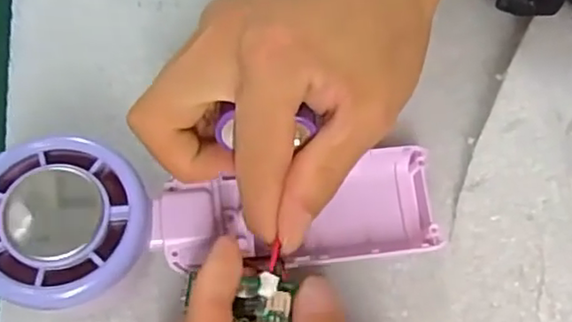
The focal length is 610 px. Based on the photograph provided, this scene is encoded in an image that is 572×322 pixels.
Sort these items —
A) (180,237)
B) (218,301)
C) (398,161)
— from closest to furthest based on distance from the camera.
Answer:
(218,301)
(180,237)
(398,161)

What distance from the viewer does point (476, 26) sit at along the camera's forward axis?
0.945 ft

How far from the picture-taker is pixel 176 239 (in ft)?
0.749

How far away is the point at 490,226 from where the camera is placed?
0.825ft

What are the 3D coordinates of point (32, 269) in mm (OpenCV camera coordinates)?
(-78, 33, 200)

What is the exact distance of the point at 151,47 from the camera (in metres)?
0.283

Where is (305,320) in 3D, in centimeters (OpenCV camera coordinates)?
(0.7, 5.2, 20.6)

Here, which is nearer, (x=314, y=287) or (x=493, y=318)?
(x=314, y=287)

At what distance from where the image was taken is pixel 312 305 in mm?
210

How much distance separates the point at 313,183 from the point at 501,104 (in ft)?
0.332

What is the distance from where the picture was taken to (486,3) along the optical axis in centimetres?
29.4

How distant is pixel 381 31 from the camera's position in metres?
0.213

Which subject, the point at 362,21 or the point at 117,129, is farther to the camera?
the point at 117,129

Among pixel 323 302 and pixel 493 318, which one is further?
pixel 493 318

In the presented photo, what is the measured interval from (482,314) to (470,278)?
0.048 ft

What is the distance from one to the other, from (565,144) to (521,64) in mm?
40

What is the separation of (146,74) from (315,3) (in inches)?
3.89

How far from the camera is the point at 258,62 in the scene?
0.199 metres

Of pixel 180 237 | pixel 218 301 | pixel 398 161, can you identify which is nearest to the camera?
pixel 218 301

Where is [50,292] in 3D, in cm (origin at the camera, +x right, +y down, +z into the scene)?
(-7.2, 4.0, 19.8)

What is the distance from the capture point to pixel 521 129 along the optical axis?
0.850 ft

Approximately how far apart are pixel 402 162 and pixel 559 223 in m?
0.069

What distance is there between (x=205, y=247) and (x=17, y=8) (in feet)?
0.485
